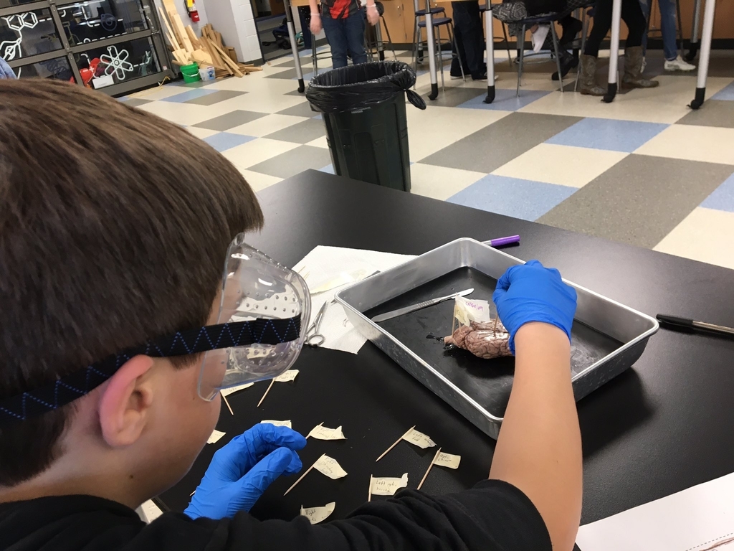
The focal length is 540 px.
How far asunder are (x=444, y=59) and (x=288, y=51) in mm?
2488

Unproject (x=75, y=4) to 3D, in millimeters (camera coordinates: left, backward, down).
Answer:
(2996, -5602, -2782)

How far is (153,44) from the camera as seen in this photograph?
6254 mm

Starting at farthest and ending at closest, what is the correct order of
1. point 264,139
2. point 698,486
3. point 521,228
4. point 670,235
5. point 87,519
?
point 264,139, point 670,235, point 521,228, point 698,486, point 87,519

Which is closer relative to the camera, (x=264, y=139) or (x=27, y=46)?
(x=264, y=139)

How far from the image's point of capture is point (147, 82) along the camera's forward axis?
20.5 feet

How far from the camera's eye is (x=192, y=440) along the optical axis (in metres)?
0.58

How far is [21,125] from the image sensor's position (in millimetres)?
440

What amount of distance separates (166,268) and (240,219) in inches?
4.7

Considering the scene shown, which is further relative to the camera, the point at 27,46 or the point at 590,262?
the point at 27,46

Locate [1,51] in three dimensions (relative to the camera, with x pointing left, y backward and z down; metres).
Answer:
(3.52, -5.25, -2.16)

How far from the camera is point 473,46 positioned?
4500 millimetres

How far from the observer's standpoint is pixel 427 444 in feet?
2.20

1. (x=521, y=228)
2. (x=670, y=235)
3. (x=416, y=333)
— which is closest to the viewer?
(x=416, y=333)

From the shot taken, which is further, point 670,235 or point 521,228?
point 670,235

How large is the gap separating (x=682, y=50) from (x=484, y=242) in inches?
166

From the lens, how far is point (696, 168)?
2492 mm

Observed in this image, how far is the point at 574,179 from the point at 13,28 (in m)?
5.52

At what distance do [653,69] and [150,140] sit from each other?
453cm

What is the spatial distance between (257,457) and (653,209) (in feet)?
6.82

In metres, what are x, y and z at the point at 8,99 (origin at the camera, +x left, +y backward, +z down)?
(0.30, -0.46, -0.15)

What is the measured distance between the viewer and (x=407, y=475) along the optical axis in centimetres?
64

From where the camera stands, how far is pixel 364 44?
4.02 m
